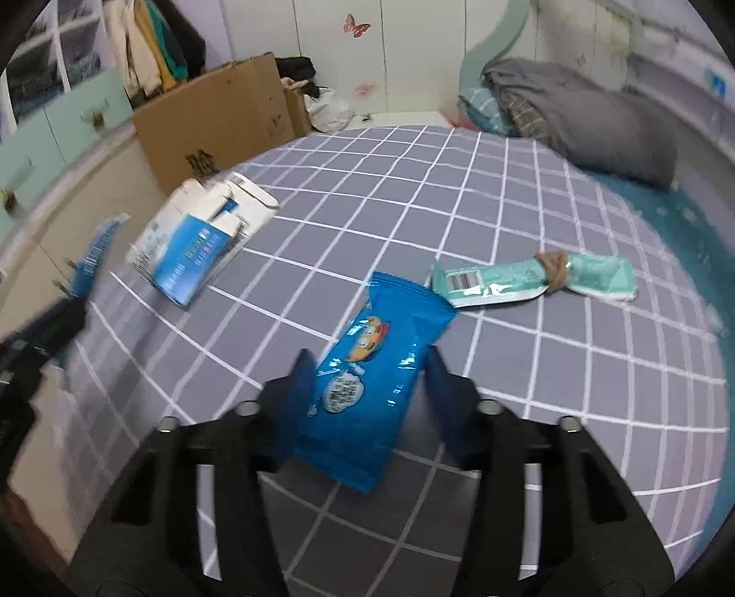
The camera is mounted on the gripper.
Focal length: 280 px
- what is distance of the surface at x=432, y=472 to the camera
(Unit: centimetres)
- Close to 9.4 cm.
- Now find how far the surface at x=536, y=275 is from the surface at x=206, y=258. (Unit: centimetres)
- roughly 20.7 cm
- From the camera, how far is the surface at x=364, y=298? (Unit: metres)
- Close to 0.153 m.
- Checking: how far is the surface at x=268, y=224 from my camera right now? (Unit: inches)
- Looks like 8.2 in.
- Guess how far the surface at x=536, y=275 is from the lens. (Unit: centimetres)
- Roughly 13.7 cm from the viewpoint.
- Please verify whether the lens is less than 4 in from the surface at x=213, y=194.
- no
